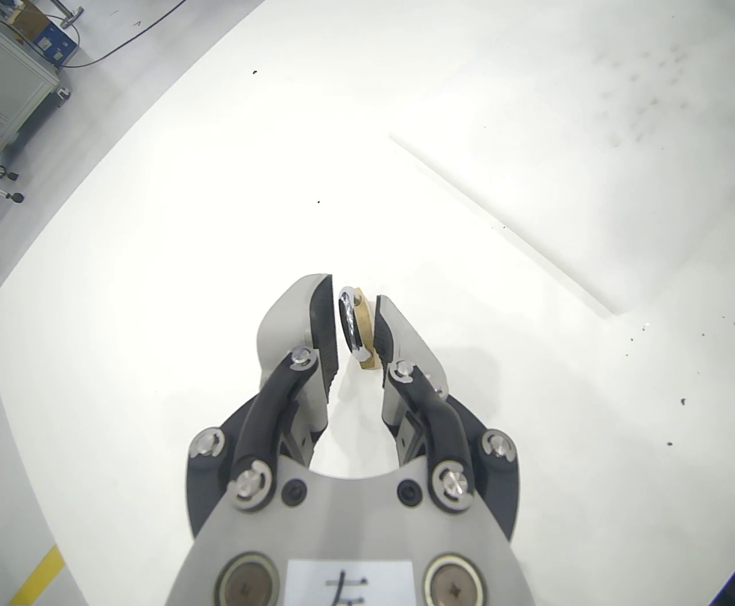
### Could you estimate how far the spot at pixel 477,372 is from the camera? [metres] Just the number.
0.160

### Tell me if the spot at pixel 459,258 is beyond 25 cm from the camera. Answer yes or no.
no

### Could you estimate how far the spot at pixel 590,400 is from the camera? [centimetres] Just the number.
14.5

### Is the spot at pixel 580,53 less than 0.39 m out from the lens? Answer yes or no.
yes

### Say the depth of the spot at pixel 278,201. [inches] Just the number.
8.5

